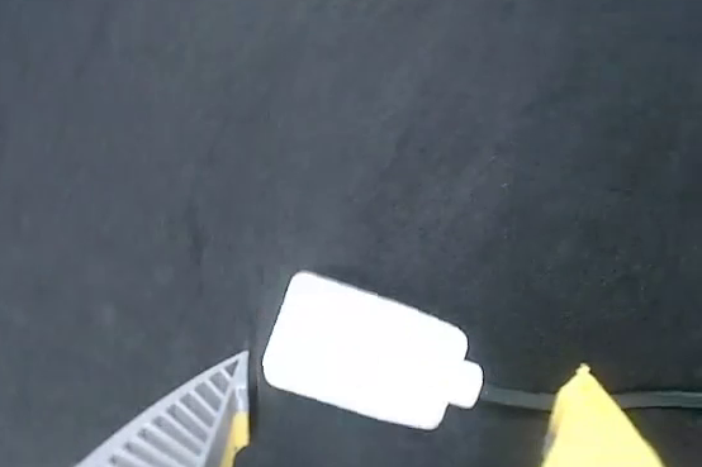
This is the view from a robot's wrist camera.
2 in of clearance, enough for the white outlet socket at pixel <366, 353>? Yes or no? yes
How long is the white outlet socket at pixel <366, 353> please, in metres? Maybe 0.06 m.
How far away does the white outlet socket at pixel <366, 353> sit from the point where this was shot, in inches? I'd say 6 in.
